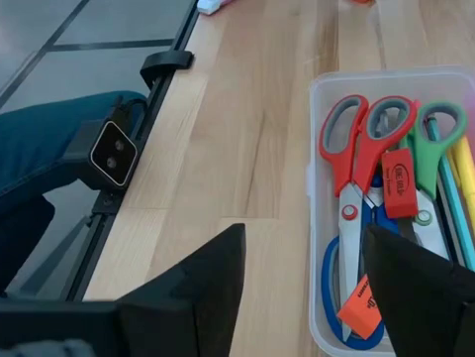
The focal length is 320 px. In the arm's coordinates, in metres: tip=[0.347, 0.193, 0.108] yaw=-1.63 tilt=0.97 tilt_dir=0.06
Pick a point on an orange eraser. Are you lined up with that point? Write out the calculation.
Orange eraser: at (360, 315)
Spot straight below the gripper: (317, 299)
Offset right in the image ≈ 0.022 m
Offset up in the image ≈ -0.007 m
Image right, in the arm's axes = (cos(yaw), sin(yaw)) = (cos(-1.63), sin(-1.63)) = (-0.059, -0.998)
Image up, in the arm's axes = (-sin(yaw), cos(yaw)) = (0.998, -0.059)
Move = offset right × image right + offset up × image up = 0.022 × (-0.059, -0.998) + (-0.007) × (0.998, -0.059) = (-0.008, -0.022) m
New position = tip + move = (0.347, 0.193) + (-0.008, -0.022) = (0.339, 0.171) m
Length of the move = √((-0.008)² + (-0.022)²) = 0.023 m
Lined up (within 0.02 m)? 0.023 ≥ 0.02, so no
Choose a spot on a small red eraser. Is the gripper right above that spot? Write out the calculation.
Small red eraser: at (397, 164)
Spot straight below the gripper: (317, 299)
Offset right in the image ≈ 0.063 m
Offset up in the image ≈ 0.093 m
Image right, in the arm's axes = (cos(yaw), sin(yaw)) = (cos(-1.63), sin(-1.63)) = (-0.059, -0.998)
Image up, in the arm's axes = (-sin(yaw), cos(yaw)) = (0.998, -0.059)
Move = offset right × image right + offset up × image up = 0.063 × (-0.059, -0.998) + 0.093 × (0.998, -0.059) = (0.089, -0.068) m
New position = tip + move = (0.347, 0.193) + (0.089, -0.068) = (0.436, 0.125) m
Length of the move = √(0.089² + (-0.068)²) = 0.112 m
Lined up (within 0.02 m)? 0.112 ≥ 0.02, so no
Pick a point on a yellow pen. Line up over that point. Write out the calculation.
Yellow pen: at (472, 191)
Spot straight below the gripper: (317, 299)
Offset right in the image ≈ 0.111 m
Offset up in the image ≈ 0.074 m
Image right, in the arm's axes = (cos(yaw), sin(yaw)) = (cos(-1.63), sin(-1.63)) = (-0.059, -0.998)
Image up, in the arm's axes = (-sin(yaw), cos(yaw)) = (0.998, -0.059)
Move = offset right × image right + offset up × image up = 0.111 × (-0.059, -0.998) + 0.074 × (0.998, -0.059) = (0.067, -0.115) m
New position = tip + move = (0.347, 0.193) + (0.067, -0.115) = (0.414, 0.078) m
Length of the move = √(0.067² + (-0.115)²) = 0.133 m
Lined up before moving (within 0.02 m)? 0.133 ≥ 0.02, so no
